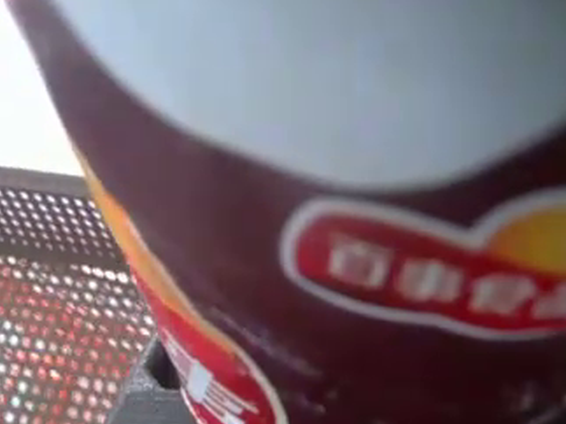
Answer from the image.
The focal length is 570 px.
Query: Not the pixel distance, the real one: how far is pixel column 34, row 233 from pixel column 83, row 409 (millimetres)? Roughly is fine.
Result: 139 mm
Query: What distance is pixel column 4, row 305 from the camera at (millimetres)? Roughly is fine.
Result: 445 mm
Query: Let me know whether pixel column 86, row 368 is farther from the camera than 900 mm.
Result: No
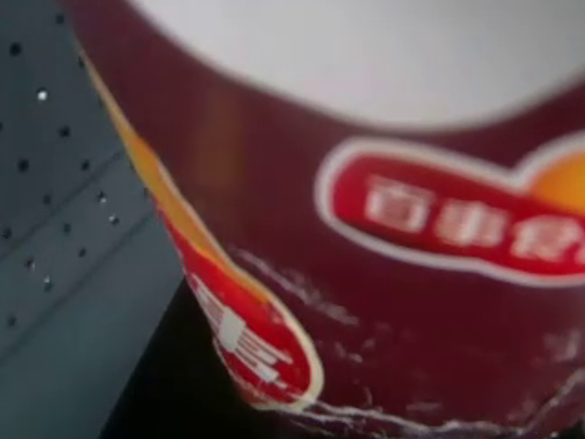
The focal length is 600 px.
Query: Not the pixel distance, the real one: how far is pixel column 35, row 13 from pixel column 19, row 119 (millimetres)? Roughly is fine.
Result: 44 mm
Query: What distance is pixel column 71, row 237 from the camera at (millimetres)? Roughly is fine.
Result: 311 mm
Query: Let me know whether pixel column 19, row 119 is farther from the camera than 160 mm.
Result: Yes
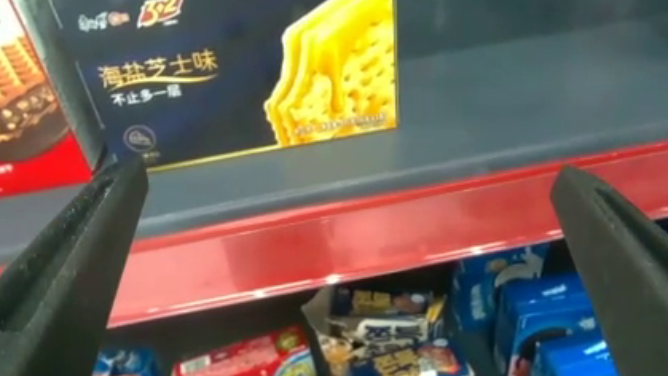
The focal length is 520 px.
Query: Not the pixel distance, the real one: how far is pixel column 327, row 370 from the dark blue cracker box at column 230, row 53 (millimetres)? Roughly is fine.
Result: 416 mm
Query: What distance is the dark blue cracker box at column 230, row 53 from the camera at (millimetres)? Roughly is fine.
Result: 251 mm
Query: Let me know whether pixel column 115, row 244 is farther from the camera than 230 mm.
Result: No
